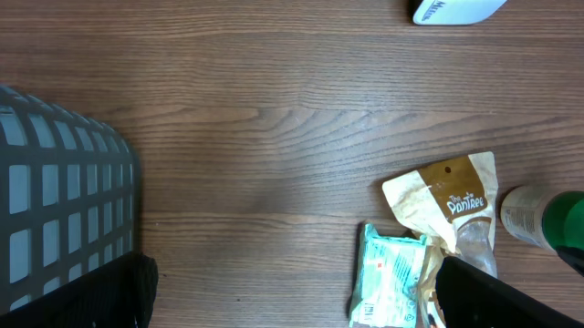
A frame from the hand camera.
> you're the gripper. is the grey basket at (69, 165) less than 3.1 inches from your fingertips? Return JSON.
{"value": false}
